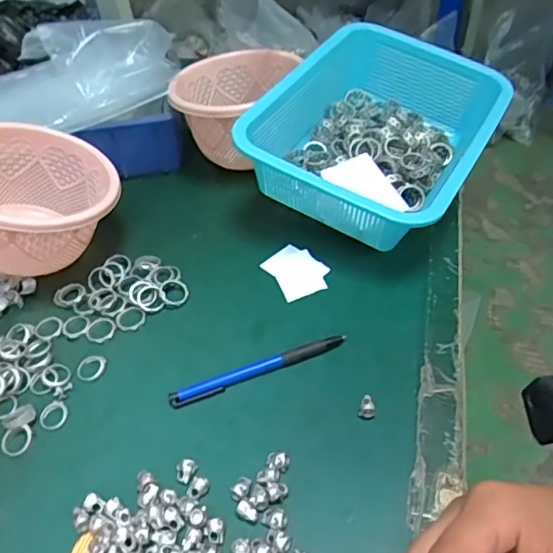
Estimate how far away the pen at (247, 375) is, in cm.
39.2
